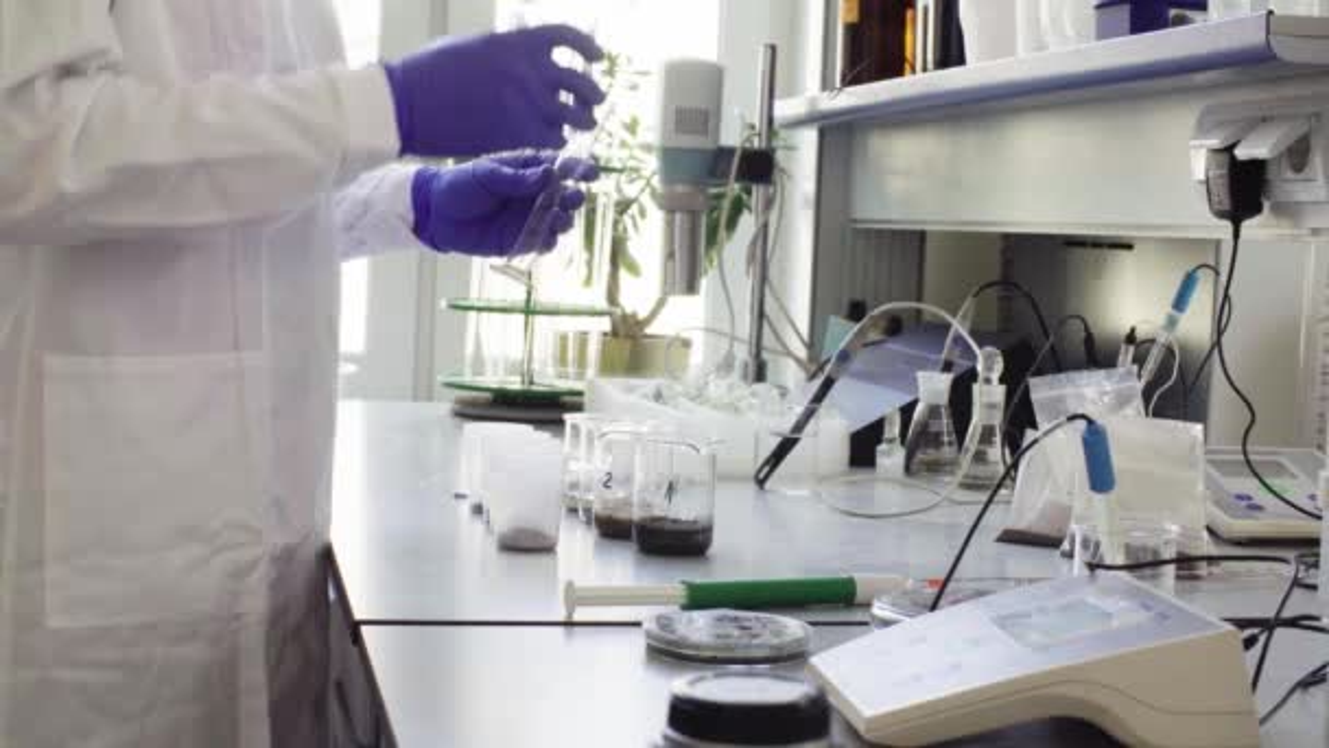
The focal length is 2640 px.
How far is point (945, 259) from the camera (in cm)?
307.2
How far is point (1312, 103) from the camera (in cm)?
219.4
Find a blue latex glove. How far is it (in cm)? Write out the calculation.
Pixel: (492, 92)
Endpoints: (396, 108), (591, 79)
Span in the image = sqrt((591 - 396)^2 + (108 - 79)^2) = 197 px
True span ≈ 15.9 cm
Distance = focal length * true span / span in the image = 2640 * 15.9 / 197 = 213.1 cm
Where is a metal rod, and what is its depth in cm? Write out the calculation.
Pixel: (761, 215)
Endpoints: (753, 381), (770, 44)
Span in the image = sqrt((770 - 753)^2 + (381 - 44)^2) = 337 px
True span ≈ 37.7 cm
Distance = focal length * true span / span in the image = 2640 * 37.7 / 337 = 295.3 cm
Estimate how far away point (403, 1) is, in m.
3.783
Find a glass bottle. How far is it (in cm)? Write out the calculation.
Pixel: (986, 427)
Endpoints: (980, 488), (993, 348)
Span in the image = sqrt((993 - 980)^2 + (488 - 348)^2) = 141 px
True span ≈ 13.0 cm
Distance = focal length * true span / span in the image = 2640 * 13.0 / 141 = 243.4 cm
